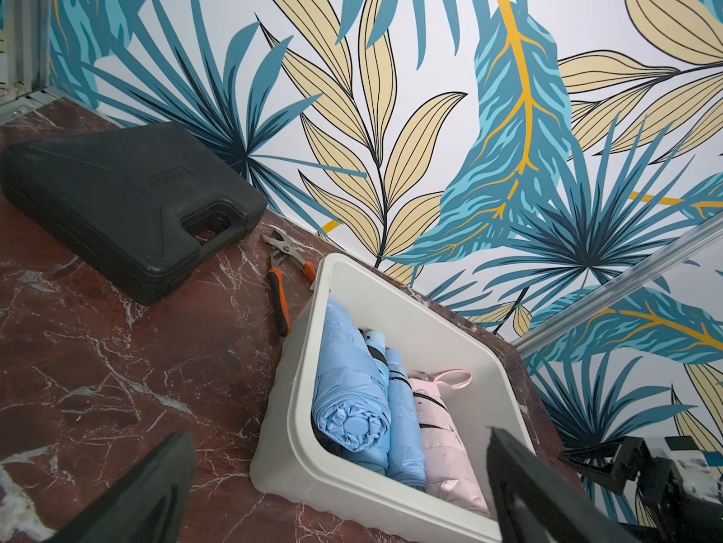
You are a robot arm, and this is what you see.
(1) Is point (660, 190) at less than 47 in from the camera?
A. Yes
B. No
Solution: A
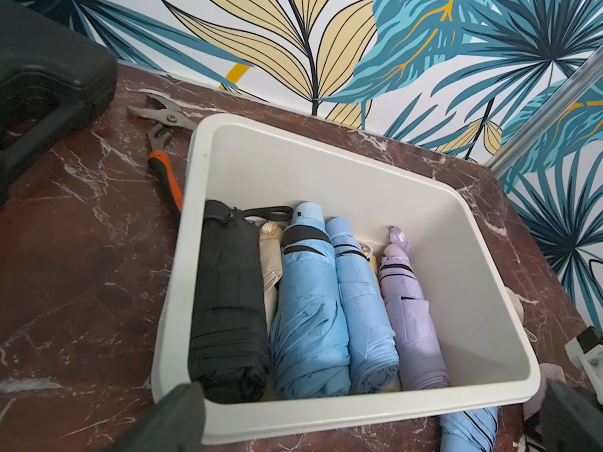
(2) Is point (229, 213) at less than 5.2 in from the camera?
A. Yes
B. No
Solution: B
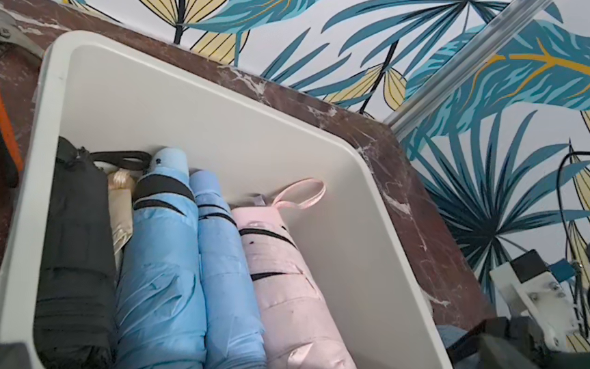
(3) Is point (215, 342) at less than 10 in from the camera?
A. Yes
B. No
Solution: B
